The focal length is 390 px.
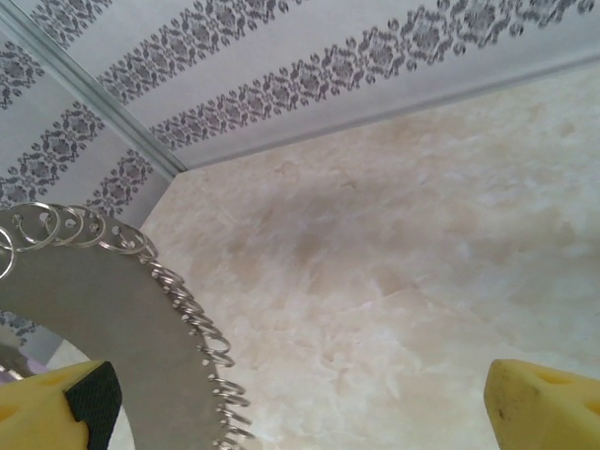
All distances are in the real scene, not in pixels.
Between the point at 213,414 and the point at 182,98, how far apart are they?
2.095ft

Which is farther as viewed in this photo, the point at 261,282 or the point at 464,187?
the point at 261,282

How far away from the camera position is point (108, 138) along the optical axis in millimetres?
813

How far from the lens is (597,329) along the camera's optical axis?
24.1cm

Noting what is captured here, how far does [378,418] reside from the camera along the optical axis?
0.283m

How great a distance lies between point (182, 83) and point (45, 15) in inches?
10.19

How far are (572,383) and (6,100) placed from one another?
2.870 feet

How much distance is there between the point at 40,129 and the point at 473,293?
30.89 inches

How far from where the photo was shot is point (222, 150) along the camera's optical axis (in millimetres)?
799

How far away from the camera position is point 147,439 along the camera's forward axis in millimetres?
181

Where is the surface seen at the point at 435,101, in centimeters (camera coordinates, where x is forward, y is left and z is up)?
(50.0, -17.4, 15.9)

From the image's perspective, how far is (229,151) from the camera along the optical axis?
79.1 cm

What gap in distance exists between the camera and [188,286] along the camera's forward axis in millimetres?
550

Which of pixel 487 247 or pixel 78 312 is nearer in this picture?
pixel 78 312

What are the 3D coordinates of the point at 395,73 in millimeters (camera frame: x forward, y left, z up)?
(509, -125, 198)

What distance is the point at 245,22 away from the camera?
537 millimetres

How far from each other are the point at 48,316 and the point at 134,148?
0.769 m

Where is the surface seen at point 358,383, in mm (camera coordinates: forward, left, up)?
(310, -47, -128)

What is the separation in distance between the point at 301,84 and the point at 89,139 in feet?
1.559

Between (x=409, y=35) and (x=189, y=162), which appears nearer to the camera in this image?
(x=409, y=35)

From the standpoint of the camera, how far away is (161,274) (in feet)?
0.620

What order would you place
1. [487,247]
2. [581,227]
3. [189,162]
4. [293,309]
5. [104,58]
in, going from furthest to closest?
[189,162]
[104,58]
[293,309]
[487,247]
[581,227]

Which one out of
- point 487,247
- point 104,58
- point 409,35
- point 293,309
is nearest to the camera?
point 487,247
